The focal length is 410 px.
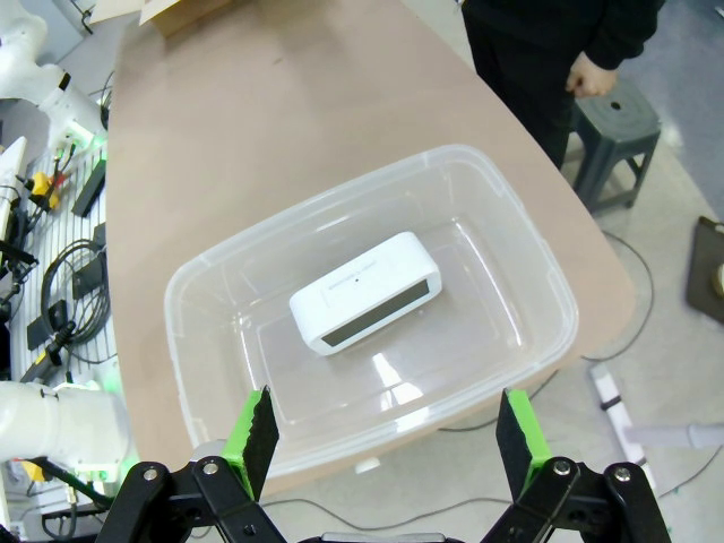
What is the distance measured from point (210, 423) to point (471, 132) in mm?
433

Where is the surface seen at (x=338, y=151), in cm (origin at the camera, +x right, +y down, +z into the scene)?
(-3.1, -16.4, 50.4)

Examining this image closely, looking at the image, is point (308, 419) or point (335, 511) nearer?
point (308, 419)

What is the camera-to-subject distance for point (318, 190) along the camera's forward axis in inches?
19.25

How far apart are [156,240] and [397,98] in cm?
38.3

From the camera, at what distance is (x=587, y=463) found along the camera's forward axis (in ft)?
3.454

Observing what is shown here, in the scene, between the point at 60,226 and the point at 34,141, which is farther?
the point at 34,141

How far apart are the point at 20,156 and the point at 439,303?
1320 mm

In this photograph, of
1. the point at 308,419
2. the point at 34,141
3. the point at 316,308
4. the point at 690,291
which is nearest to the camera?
the point at 316,308

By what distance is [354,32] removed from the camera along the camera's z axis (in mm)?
590

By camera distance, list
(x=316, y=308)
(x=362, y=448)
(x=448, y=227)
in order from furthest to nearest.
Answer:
(x=448, y=227)
(x=316, y=308)
(x=362, y=448)

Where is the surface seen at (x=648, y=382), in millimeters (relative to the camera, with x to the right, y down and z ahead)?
(932, 336, 1086)

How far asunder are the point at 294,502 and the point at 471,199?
1191 millimetres

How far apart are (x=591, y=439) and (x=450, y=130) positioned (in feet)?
3.560

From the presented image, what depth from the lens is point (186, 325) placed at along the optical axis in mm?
366

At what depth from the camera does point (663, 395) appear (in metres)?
1.057

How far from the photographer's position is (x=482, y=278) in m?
0.406

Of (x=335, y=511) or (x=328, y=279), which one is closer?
(x=328, y=279)

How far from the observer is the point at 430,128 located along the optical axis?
487 millimetres

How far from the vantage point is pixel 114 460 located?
54.5 cm

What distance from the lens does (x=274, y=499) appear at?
1217 millimetres

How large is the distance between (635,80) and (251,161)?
1.908 meters

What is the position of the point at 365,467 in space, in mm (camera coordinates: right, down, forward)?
(9, 585, 1192)
